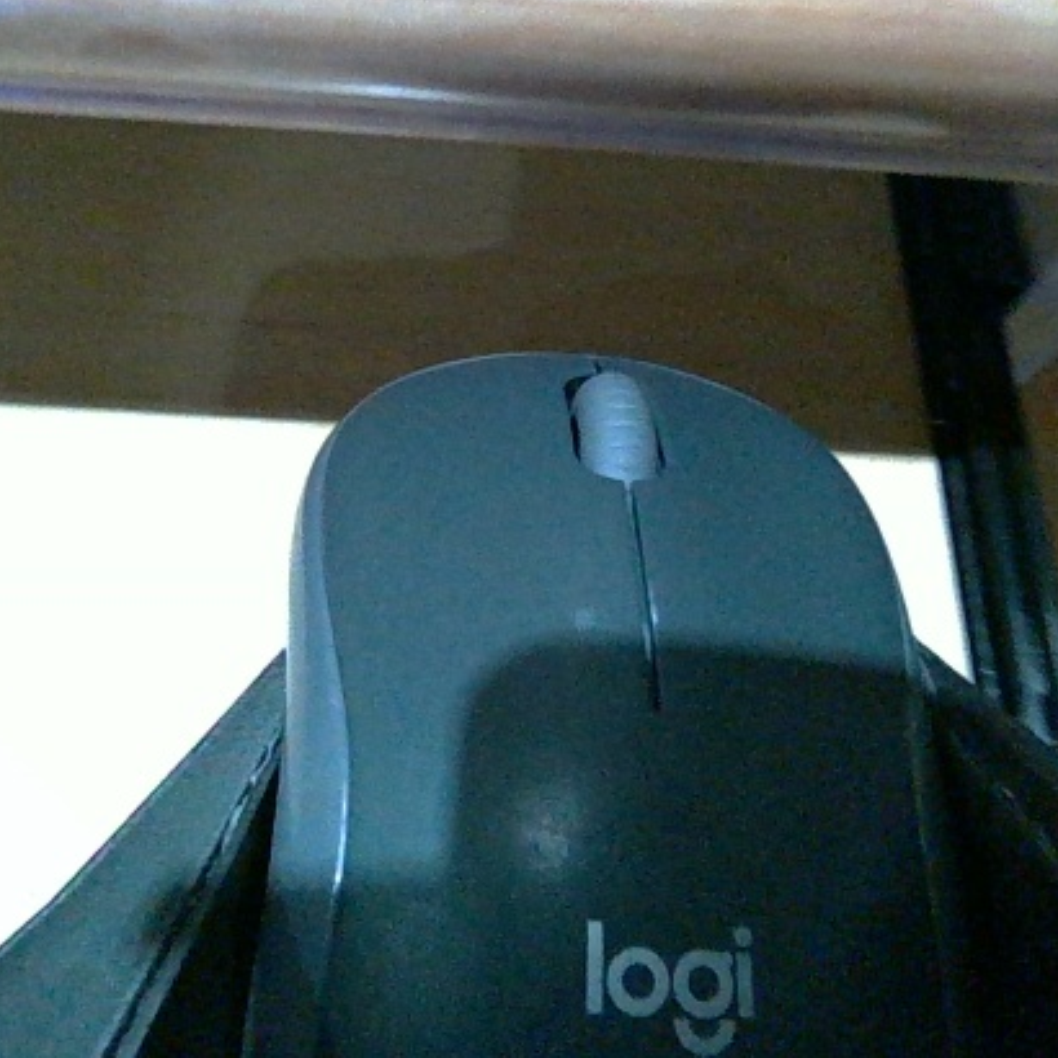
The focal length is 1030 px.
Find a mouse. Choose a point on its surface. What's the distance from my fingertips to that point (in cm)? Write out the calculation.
Where the fingertips would meet: pixel (590, 681), depth ≈ 10.0 cm
Mouse: pixel (607, 793), depth ≈ 7.2 cm
Ahead = object depth − fingertip depth = 7.2 − 10.0 = -2.8 cm
Right of the fingertips ≈ -0.1 cm
Down from the fingertips ≈ 0.2 cm
Distance = √(ahead² + right² + down²) = √((-2.8)² + (-0.1)² + 0.2²) = 2.8 cm
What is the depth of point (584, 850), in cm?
7.0
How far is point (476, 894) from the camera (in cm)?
6.8
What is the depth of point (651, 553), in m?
0.08
